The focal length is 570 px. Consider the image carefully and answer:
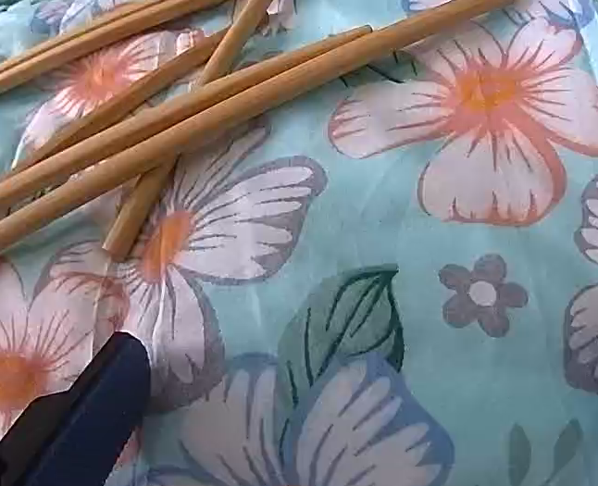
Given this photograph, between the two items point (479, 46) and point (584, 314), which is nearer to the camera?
point (584, 314)

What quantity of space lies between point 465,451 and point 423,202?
0.184 feet

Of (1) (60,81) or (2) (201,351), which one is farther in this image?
(1) (60,81)

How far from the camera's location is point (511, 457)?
9.2 centimetres

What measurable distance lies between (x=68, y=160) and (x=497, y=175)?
0.110 metres

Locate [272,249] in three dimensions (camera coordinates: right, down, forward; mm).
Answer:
(-6, 1, 127)

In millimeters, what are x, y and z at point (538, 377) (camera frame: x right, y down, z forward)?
(44, 26, 99)

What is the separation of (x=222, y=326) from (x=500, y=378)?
0.189 feet

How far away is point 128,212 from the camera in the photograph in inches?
5.52

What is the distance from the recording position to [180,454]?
4.13 inches

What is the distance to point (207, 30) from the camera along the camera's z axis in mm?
173

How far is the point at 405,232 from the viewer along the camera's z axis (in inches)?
4.81

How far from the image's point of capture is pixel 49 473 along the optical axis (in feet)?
0.252

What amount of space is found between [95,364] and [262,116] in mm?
79

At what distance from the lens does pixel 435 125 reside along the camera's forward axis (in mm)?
135

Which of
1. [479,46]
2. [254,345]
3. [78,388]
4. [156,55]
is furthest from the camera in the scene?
[156,55]

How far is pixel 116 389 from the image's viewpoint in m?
0.101

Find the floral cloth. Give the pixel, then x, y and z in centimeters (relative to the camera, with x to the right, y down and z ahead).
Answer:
[475,234], at (3.8, -0.1, 11.8)
